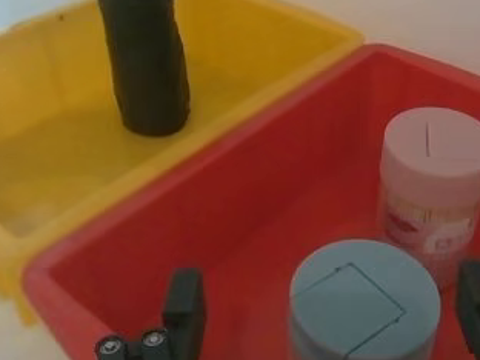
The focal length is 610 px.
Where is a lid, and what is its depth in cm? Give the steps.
Location: (365, 299)
Edges: (291, 317), (439, 317)
Size in the image = 439 - 291 = 148 px
True size: about 4.7 cm
Distance = focal length * true size / size in the image = 610 * 4.7 / 148 = 19.4 cm
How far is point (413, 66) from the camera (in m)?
0.35
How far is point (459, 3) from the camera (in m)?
0.39
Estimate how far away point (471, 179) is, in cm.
25.5
